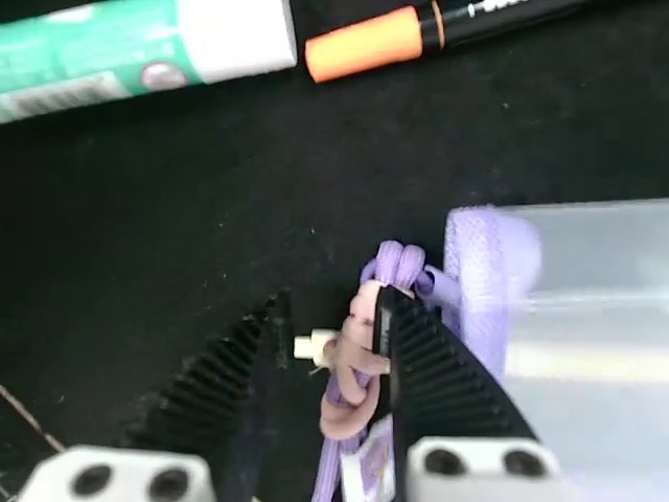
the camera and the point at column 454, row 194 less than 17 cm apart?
yes
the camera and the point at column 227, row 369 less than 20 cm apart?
yes
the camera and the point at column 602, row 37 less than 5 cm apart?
no
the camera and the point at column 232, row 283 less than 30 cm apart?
yes
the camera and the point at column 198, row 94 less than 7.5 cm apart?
no
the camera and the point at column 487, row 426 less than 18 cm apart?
yes
